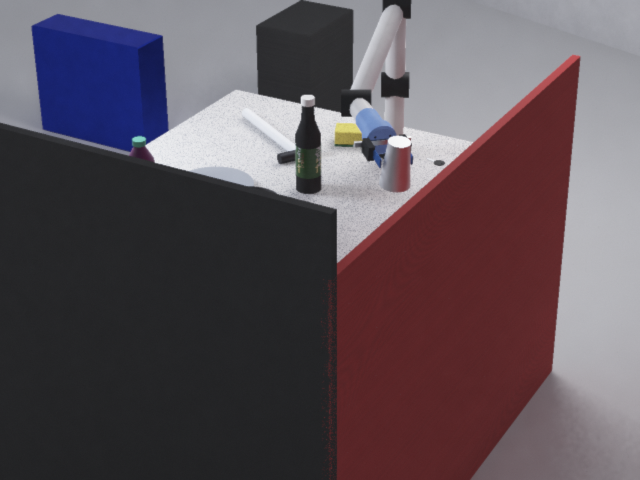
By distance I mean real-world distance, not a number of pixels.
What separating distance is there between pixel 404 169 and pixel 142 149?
0.620 metres

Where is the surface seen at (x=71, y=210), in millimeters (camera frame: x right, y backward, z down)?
(-463, -2566, -55)

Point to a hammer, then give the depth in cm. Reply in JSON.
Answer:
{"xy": [273, 136], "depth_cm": 345.2}

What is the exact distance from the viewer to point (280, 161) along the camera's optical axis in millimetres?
3344

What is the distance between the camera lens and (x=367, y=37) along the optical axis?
19.231 feet

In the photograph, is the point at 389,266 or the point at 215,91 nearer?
the point at 389,266

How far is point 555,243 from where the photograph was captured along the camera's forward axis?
11.164 ft

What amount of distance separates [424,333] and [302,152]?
611mm

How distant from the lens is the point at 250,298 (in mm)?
2431

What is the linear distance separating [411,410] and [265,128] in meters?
0.987

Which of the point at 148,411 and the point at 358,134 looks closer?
the point at 148,411

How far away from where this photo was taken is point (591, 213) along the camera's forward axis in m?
4.435

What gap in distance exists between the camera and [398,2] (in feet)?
10.546

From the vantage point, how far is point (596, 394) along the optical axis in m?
3.553

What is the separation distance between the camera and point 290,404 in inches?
98.16

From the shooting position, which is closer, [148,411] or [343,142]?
[148,411]

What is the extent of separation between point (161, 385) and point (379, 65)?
3.082ft

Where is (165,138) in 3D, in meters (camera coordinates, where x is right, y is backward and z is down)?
(-0.391, -3.488, -0.257)
